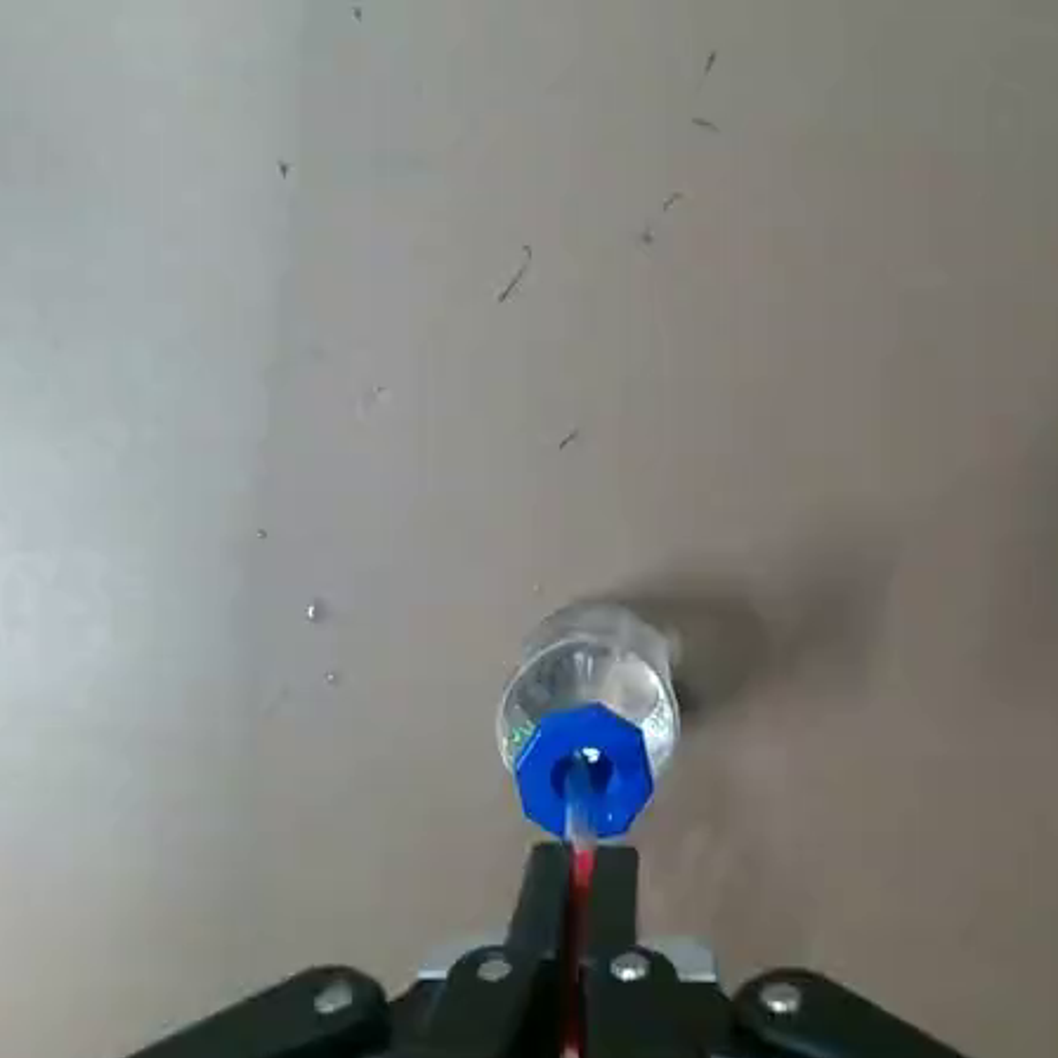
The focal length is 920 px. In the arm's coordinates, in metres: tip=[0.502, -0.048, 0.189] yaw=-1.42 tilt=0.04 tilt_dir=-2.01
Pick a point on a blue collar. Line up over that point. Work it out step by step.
Blue collar: pixel (584, 771)
Where the gripper would land: (595, 739)
Gap right in the image ~ -0.003 m
Gap up in the image ~ -0.010 m
Image right, in the arm's axes = (cos(yaw), sin(yaw)) = (cos(-1.42), sin(-1.42)) = (0.150, -0.989)
Image up, in the arm's axes = (-sin(yaw), cos(yaw)) = (0.989, 0.150)
Move = gap right * image right + gap up * image up = -0.003 * (0.150, -0.989) + (-0.010) * (0.989, 0.150) = (-0.010, 0.001) m
Target = tip + move = (0.502, -0.048) + (-0.010, 0.001) = (0.492, -0.047) m
Length of the move = sqrt((-0.010)**2 + 0.001**2) = 0.010 m
Lined up before moving (within 0.02 m)? 0.010 < 0.02, so yes
